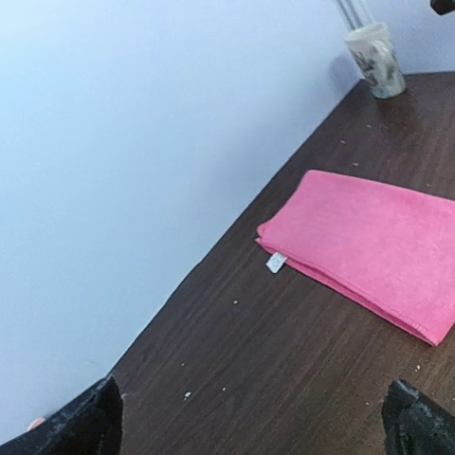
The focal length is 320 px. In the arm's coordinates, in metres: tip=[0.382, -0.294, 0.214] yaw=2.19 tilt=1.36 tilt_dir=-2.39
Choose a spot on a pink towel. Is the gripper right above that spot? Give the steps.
Pink towel: at (404, 251)
Spot straight below the gripper: below the picture
Error right in the picture ≈ 0.082 m
Error up in the picture ≈ 0.196 m
Picture right, in the arm's axes = (cos(yaw), sin(yaw)) = (cos(2.19), sin(2.19)) = (-0.580, 0.814)
Picture up, in the arm's axes = (-sin(yaw), cos(yaw)) = (-0.814, -0.580)
Move = error right × picture right + error up × picture up = 0.082 × (-0.580, 0.814) + 0.196 × (-0.814, -0.580) = (-0.207, -0.047) m
Goal = tip + move = (0.382, -0.294) + (-0.207, -0.047) = (0.175, -0.341) m
Length of the move = √((-0.207)² + (-0.047)²) = 0.212 m
Lined up (within 0.02 m)? 0.212 ≥ 0.02, so no
